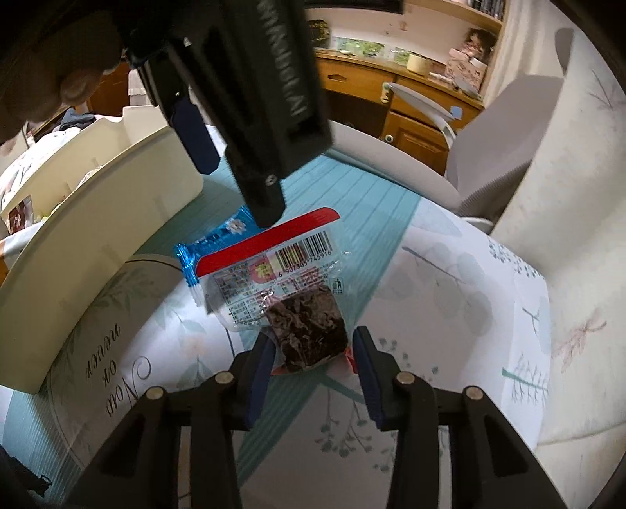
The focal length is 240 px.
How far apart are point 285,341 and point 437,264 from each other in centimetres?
14.9

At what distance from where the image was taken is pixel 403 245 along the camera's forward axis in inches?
7.86

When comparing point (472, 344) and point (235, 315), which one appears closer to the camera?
point (235, 315)

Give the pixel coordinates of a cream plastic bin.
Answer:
(98, 219)

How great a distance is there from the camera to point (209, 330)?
0.475 feet

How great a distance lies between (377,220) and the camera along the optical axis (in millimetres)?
214

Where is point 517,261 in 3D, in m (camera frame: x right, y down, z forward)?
(0.238, -0.010, 0.207)

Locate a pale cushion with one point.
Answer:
[567,235]

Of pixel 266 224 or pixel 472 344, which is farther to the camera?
pixel 472 344

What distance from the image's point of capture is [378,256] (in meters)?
0.190

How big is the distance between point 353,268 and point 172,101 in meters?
0.170

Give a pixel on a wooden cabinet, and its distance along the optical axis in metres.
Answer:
[415, 139], 0.796 metres

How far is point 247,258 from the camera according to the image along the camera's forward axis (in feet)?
0.422

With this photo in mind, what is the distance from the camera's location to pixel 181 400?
0.064 metres

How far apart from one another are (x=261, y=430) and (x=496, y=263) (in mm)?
260

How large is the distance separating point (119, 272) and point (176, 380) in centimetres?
11.2

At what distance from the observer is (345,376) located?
0.450 ft

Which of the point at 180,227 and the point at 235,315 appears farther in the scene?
the point at 180,227

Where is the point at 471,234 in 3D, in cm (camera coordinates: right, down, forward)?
(17.1, -3.8, 21.9)

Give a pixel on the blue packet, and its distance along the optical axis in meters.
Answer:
(219, 235), 0.156 meters

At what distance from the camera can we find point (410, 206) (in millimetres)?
230
